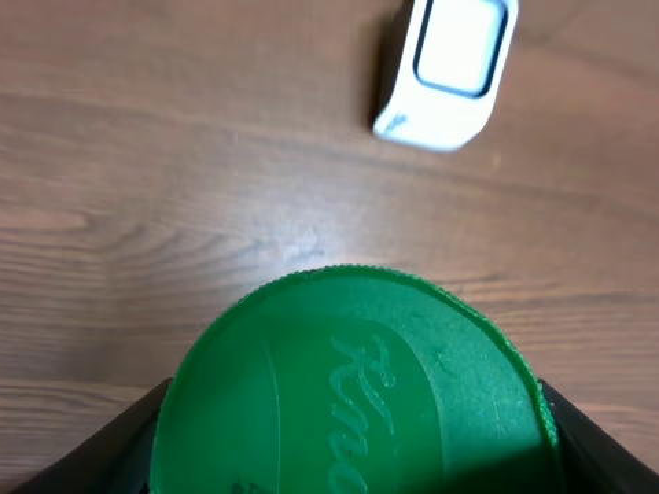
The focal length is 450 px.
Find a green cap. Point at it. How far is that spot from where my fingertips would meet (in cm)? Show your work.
Where the fingertips would meet: at (322, 406), depth: about 9.5 cm
Green cap: at (354, 389), depth: about 7.2 cm
Ahead = object depth - fingertip depth = 7.2 - 9.5 = -2.3 cm
Right of the fingertips: about 0.5 cm
Down from the fingertips: about -1.1 cm
Total distance = sqrt(ahead^2 + right^2 + down^2) = sqrt((-2.3)^2 + 0.5^2 + (-1.1)^2) = 2.6 cm
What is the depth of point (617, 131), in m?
0.49
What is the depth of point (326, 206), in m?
0.39
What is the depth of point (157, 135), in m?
0.35
